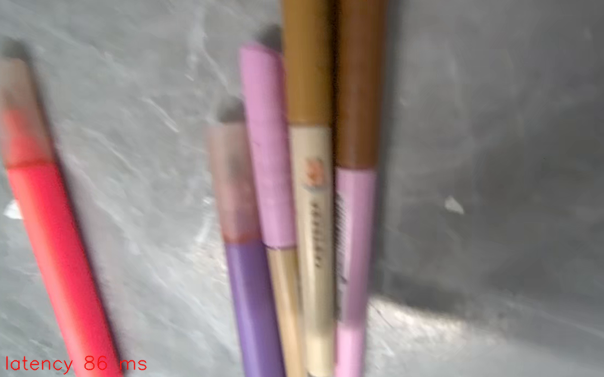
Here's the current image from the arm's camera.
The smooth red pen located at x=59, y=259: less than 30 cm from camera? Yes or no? Yes.
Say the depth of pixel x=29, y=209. 14 cm from the camera.
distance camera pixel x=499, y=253 I'd say 11 cm.
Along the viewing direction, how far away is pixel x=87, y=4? Somewhere near 14 cm.
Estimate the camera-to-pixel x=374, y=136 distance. It's 11 cm away.
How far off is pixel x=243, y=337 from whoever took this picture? Around 13 cm.
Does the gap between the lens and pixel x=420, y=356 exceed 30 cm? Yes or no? No.
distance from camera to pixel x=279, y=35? That's 12 cm.
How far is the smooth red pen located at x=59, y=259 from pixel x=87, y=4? Approximately 9 cm.
